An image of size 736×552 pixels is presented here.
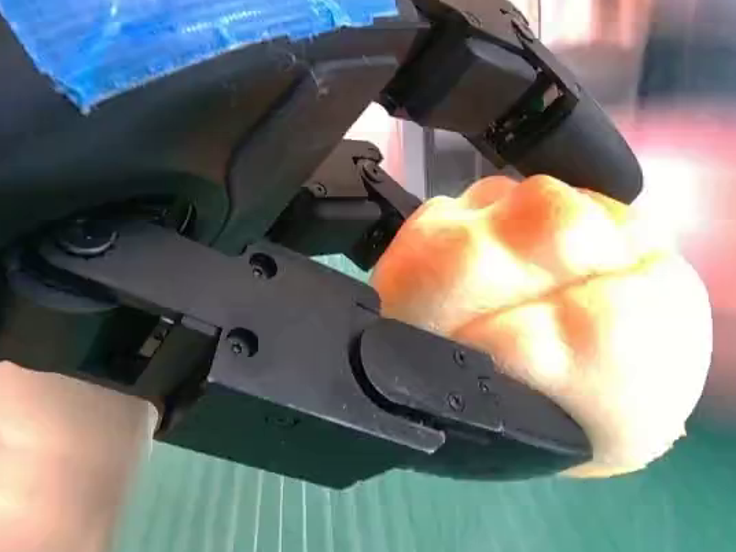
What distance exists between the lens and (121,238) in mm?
64

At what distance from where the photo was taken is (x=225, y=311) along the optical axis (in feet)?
0.223

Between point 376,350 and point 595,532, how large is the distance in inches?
6.36

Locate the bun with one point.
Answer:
(570, 320)

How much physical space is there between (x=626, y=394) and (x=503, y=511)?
129 mm

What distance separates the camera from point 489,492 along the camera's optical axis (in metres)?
0.208

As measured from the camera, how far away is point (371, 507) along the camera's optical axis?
20.8 centimetres

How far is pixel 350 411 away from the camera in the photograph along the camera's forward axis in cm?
7.2

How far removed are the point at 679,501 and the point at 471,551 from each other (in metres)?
0.082

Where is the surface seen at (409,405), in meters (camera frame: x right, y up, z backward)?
(0.006, -0.018, -0.076)

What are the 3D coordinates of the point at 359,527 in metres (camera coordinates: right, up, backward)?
(-0.003, -0.094, -0.201)

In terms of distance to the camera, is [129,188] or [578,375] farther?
[578,375]

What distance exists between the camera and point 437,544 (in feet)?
0.631

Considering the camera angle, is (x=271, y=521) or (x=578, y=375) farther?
(x=271, y=521)

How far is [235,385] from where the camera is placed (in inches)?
2.53

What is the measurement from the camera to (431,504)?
0.675ft

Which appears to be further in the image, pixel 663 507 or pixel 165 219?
pixel 663 507

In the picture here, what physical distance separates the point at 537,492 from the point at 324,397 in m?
0.168
